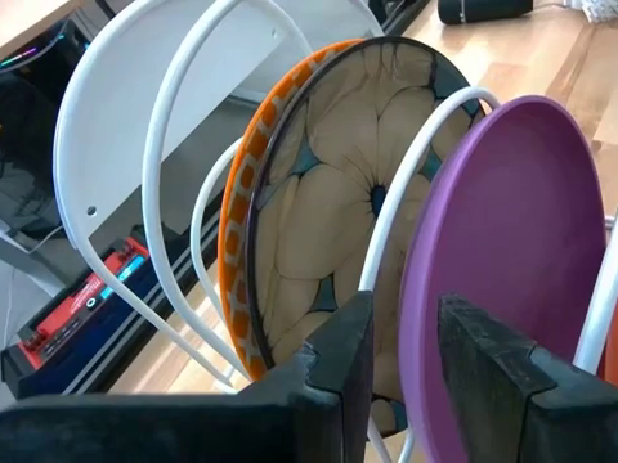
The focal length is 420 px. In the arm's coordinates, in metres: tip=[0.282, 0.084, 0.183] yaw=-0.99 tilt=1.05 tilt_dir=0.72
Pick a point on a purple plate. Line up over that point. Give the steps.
Purple plate: at (509, 242)
Going straight down, the gripper lands at: (425, 359)
Gap right in the image ≈ 0.044 m
Gap up in the image ≈ 0.083 m
Image right, in the arm's axes = (cos(yaw), sin(yaw)) = (cos(-0.99), sin(-0.99)) = (0.549, -0.836)
Image up, in the arm's axes = (-sin(yaw), cos(yaw)) = (0.836, 0.549)
Move = gap right * image right + gap up * image up = 0.044 * (0.549, -0.836) + 0.083 * (0.836, 0.549) = (0.094, 0.009) m
Target = tip + move = (0.282, 0.084) + (0.094, 0.009) = (0.376, 0.093) m
Distance to move = sqrt(0.094^2 + 0.009^2) = 0.094 m
Lined up to begin with (within 0.02 m)? 0.094 >= 0.02, so no
